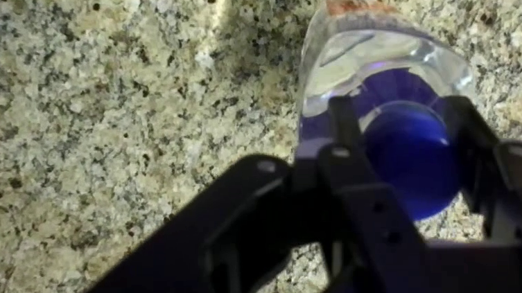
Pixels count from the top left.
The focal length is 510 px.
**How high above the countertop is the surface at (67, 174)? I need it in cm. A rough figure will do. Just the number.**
0

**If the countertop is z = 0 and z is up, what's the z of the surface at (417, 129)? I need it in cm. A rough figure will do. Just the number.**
20

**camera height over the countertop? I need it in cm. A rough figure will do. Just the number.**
34

